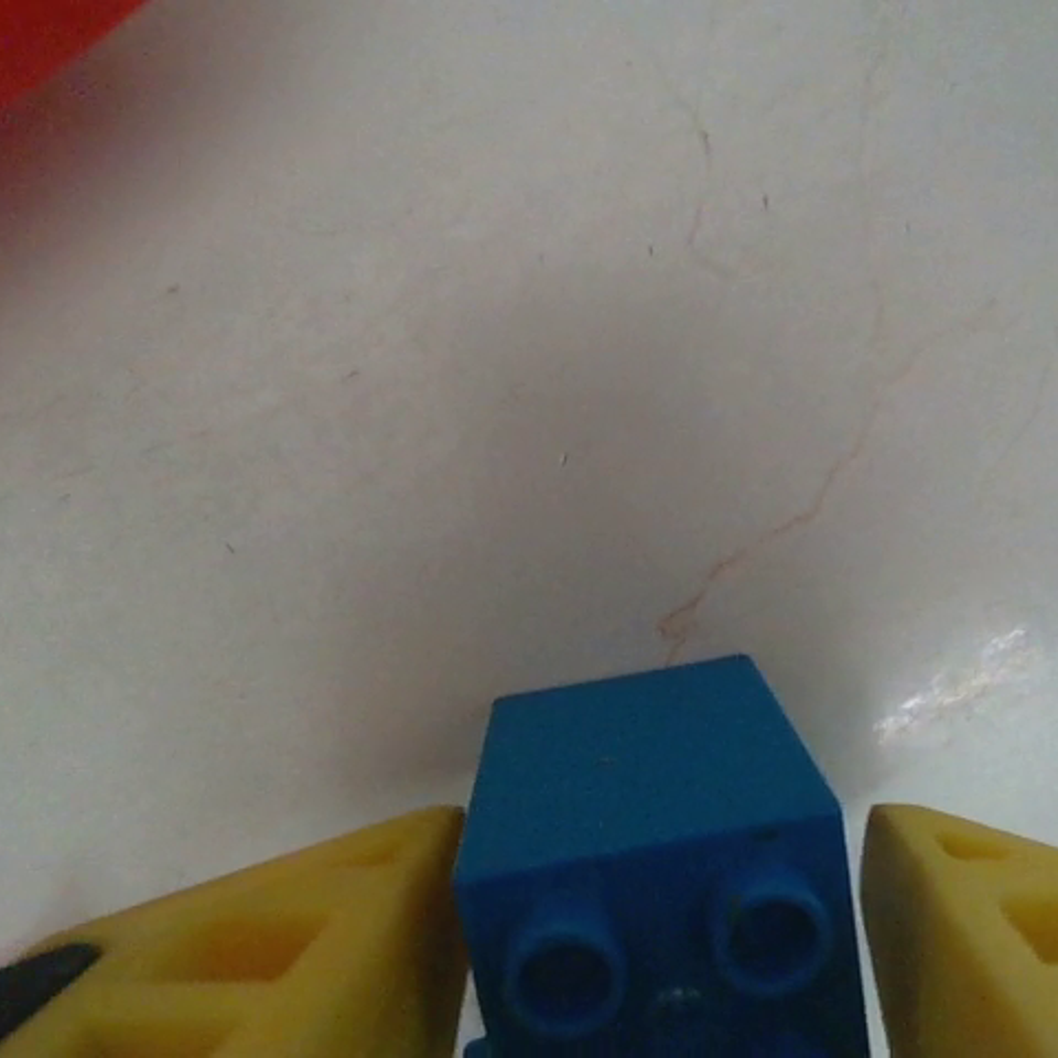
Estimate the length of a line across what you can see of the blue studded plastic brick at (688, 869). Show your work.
True size ~ 3.1 cm
Edge pixels: (456, 897), (844, 851)
Apparent size = sqrt((844 - 456)**2 + (897 - 851)**2) = 391 px
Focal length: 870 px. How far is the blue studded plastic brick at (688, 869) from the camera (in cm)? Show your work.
Distance from the camera = focal length * true size / apparent size = 870 * 3.1 / 391 = 6.9 cm
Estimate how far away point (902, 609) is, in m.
0.107
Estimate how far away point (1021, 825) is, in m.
0.114
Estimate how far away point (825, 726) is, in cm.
10.9
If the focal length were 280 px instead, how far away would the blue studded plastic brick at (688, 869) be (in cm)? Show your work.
Distance from the camera = focal length * true size / apparent size = 280 * 3.1 / 391 = 2.2 cm
